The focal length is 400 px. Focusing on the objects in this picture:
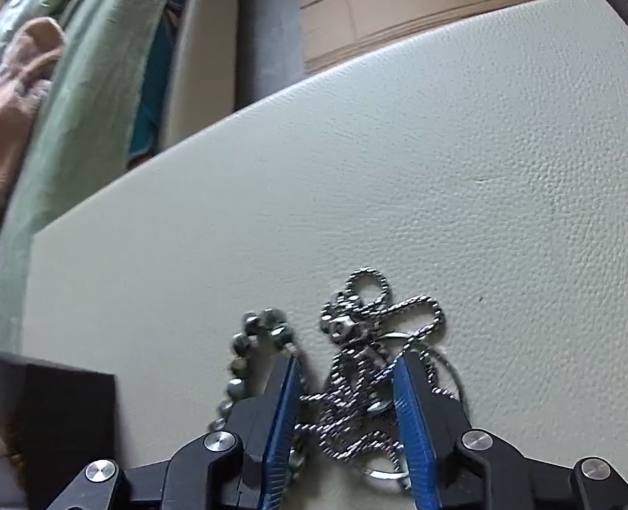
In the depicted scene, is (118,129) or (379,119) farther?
(118,129)

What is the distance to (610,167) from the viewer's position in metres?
0.11

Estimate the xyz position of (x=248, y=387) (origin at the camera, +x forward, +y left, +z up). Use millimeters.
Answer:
(154, 27, -53)

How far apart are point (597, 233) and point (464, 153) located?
5.6cm

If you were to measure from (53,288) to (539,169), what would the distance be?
0.31 meters

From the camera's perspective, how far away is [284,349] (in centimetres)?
15.0

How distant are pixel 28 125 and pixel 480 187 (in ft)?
1.64

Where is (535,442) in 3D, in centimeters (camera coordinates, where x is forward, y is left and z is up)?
(10.0, -6.7, -5.8)

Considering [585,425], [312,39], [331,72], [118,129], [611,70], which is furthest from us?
[312,39]

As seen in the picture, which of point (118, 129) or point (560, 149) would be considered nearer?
point (560, 149)

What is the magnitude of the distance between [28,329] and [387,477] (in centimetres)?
29.5

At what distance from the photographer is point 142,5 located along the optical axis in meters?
0.52

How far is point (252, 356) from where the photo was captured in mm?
156

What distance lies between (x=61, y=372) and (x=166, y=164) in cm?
13.0

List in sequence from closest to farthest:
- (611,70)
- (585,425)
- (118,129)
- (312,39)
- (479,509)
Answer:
(479,509) → (585,425) → (611,70) → (118,129) → (312,39)

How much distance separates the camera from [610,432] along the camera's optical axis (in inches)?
3.47

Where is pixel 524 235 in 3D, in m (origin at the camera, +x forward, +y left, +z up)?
(0.120, -0.069, 0.007)

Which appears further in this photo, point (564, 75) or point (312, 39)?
point (312, 39)

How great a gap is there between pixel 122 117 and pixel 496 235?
0.47 metres

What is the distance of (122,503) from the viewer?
0.06 metres

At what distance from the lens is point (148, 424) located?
176 millimetres

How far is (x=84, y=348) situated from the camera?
0.22 metres

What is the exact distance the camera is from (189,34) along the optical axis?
63.9cm
